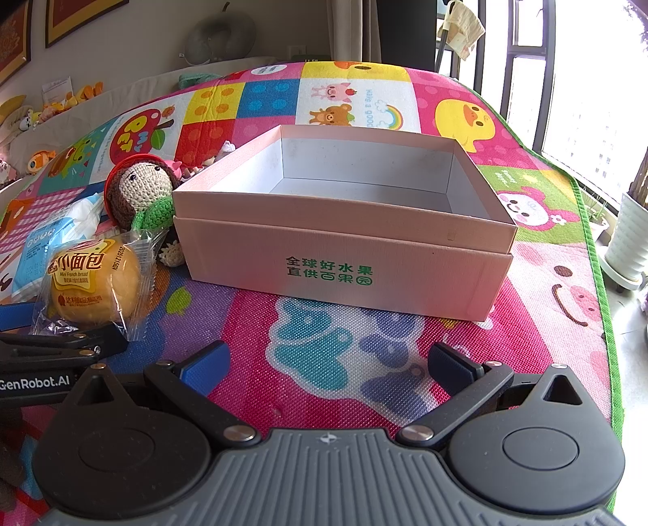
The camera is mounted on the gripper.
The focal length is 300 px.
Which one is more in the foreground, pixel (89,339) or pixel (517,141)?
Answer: pixel (89,339)
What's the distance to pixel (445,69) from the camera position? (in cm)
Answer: 281.9 cm
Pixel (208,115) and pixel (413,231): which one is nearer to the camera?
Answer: pixel (413,231)
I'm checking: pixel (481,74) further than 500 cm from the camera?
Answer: nope
